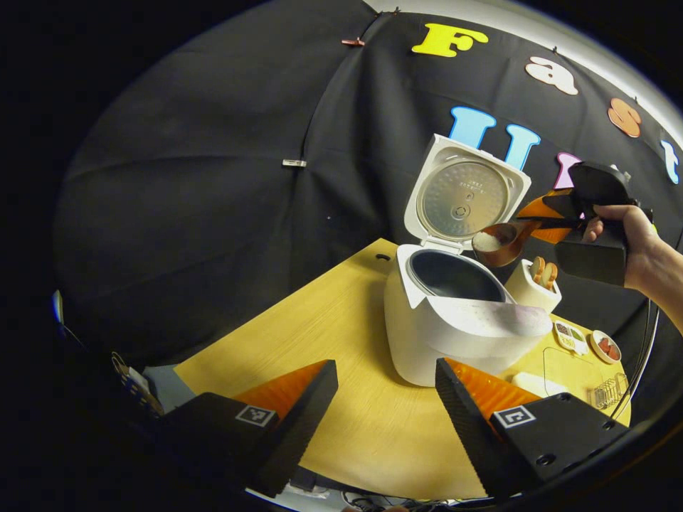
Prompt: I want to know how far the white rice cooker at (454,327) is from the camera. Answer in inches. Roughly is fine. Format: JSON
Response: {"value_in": 8}

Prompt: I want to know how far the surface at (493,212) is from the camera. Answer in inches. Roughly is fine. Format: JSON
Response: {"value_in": 16}

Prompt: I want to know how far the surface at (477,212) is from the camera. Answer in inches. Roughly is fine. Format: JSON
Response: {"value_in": 16}

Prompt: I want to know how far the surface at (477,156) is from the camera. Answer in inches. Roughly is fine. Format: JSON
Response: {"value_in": 13}

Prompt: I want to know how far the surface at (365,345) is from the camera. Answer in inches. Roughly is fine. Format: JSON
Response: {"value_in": 15}

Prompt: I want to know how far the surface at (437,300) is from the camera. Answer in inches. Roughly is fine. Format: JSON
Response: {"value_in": 10}

